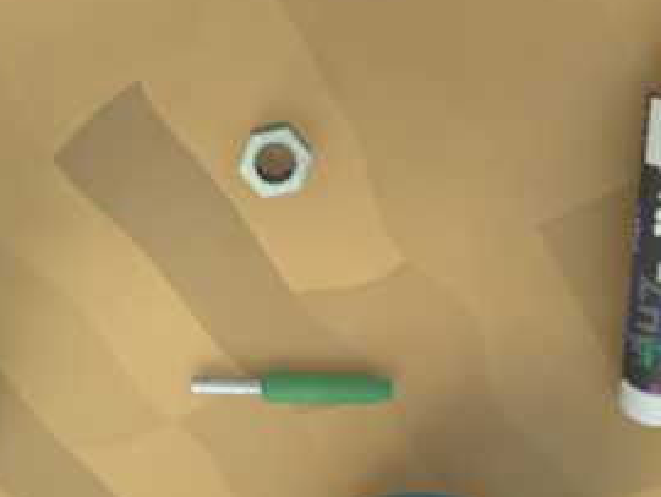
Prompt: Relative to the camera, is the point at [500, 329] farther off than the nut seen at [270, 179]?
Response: yes

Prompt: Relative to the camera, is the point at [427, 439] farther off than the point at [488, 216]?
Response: yes

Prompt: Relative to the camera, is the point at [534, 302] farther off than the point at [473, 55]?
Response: yes

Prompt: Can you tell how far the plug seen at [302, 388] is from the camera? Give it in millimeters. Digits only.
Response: 158

